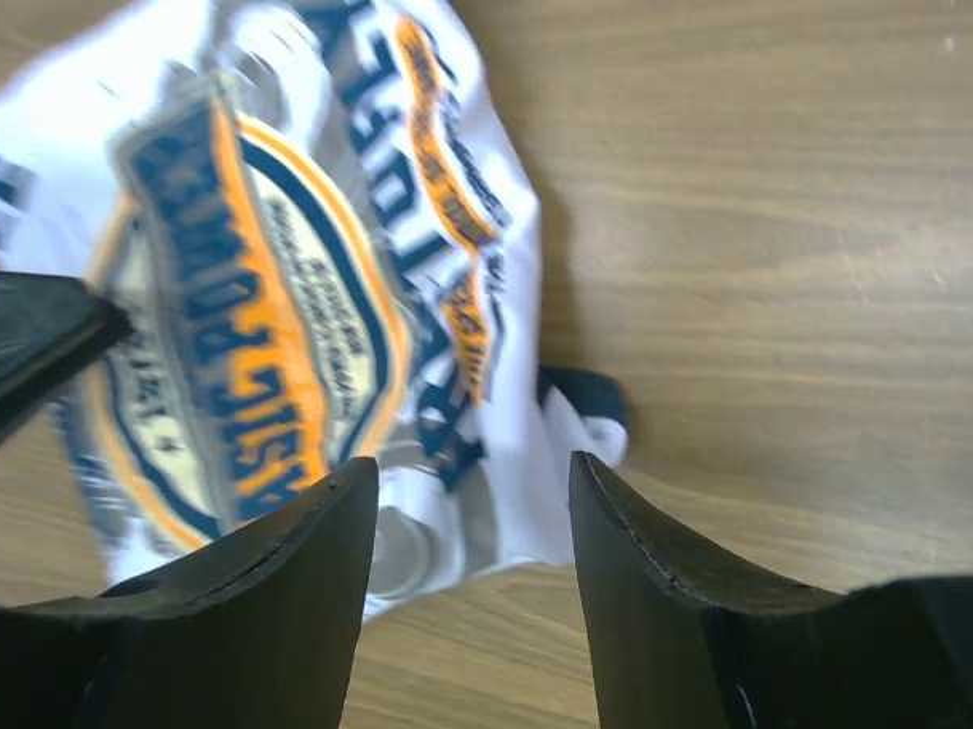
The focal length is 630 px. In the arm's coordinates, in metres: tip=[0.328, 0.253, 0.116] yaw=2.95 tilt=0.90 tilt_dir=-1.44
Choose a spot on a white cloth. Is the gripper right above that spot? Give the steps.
White cloth: at (315, 334)
Where the gripper would land: (528, 448)
Gap right in the picture ≈ -0.080 m
Gap up in the picture ≈ 0.035 m
Picture right, in the arm's axes = (cos(yaw), sin(yaw)) = (cos(2.95), sin(2.95)) = (-0.982, 0.190)
Picture up, in the arm's axes = (-sin(yaw), cos(yaw)) = (-0.190, -0.982)
Move = gap right × picture right + gap up × picture up = -0.080 × (-0.982, 0.190) + 0.035 × (-0.190, -0.982) = (0.072, -0.050) m
Target = tip + move = (0.328, 0.253) + (0.072, -0.050) = (0.400, 0.203) m
Length of the move = √(0.072² + (-0.050)²) = 0.088 m
Lined up (within 0.02 m)? 0.088 ≥ 0.02, so no
